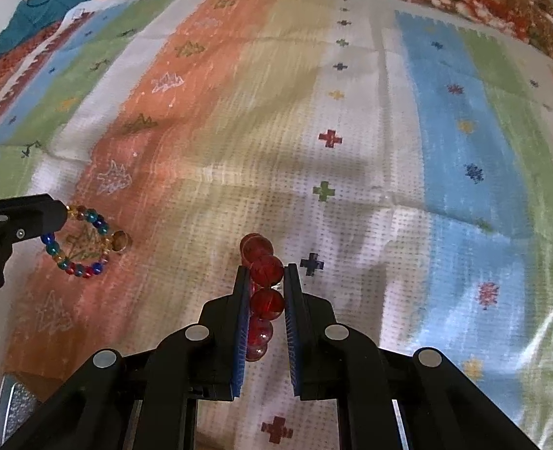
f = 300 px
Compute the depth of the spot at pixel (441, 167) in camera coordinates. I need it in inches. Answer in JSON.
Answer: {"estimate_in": 9.3}
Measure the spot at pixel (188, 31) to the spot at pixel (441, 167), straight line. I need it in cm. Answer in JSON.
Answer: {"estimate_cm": 36.9}
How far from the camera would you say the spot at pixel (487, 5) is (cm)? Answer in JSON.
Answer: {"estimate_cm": 38.6}
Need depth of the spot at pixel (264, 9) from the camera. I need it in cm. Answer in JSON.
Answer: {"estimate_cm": 37.0}
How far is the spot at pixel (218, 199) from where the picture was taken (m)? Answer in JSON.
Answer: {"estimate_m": 0.233}
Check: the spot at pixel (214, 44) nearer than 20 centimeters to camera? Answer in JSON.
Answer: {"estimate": false}
